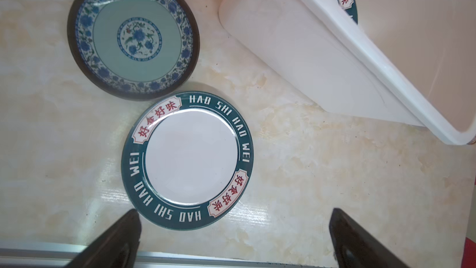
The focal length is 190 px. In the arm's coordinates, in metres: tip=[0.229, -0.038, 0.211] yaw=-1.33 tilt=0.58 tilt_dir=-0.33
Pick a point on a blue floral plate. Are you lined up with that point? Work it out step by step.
Blue floral plate: pixel (133, 39)
Going straight down, the gripper lands at: (187, 145)
Error right in the image ≈ -0.070 m
Error up in the image ≈ 0.137 m
Image right, in the arm's axes = (cos(yaw), sin(yaw)) = (cos(-1.33), sin(-1.33)) = (0.238, -0.971)
Image up, in the arm's axes = (-sin(yaw), cos(yaw)) = (0.971, 0.238)
Move = error right · image right + error up · image up = -0.070 · (0.238, -0.971) + 0.137 · (0.971, 0.238) = (0.116, 0.101) m
Goal = tip + move = (0.229, -0.038) + (0.116, 0.101) = (0.345, 0.063) m
Length of the move = √(0.116² + 0.101²) = 0.154 m
Lined up (within 0.02 m)? 0.154 ≥ 0.02, so no
